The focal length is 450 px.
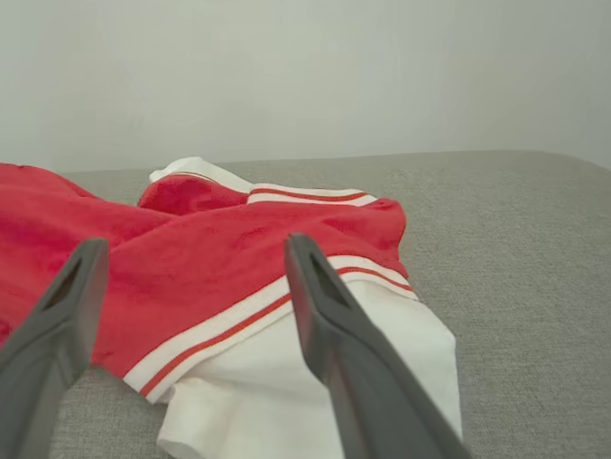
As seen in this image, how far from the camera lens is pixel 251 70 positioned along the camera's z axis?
1.897ft

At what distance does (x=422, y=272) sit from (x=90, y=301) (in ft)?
0.772

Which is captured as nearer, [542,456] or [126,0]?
[542,456]

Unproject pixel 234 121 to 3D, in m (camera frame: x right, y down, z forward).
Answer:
(-0.097, -0.149, 0.607)

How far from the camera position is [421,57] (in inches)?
23.85

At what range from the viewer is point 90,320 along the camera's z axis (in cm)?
8.9

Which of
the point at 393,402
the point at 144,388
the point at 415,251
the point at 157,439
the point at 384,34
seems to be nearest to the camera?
the point at 393,402

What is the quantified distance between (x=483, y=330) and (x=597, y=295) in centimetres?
8.3

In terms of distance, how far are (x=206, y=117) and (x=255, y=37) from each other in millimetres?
119

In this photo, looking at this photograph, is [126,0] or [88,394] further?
[126,0]

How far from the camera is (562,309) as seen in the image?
10.88 inches

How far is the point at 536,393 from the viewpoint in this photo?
0.739ft

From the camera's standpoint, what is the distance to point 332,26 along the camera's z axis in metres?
0.569

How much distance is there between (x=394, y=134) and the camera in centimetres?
65.1

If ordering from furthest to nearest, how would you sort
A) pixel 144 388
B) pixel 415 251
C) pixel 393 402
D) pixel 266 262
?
pixel 415 251, pixel 266 262, pixel 144 388, pixel 393 402

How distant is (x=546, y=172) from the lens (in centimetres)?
46.2

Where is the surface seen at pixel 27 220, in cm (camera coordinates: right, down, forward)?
(-15.5, -0.6, 22.5)

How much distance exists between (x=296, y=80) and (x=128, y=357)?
0.477 meters

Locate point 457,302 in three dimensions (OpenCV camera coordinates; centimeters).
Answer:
(8.4, 4.1, 27.2)

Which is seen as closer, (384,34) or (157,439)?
(157,439)

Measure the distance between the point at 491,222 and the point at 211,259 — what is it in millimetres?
223

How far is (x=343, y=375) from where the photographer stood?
78mm

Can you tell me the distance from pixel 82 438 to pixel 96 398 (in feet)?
0.064
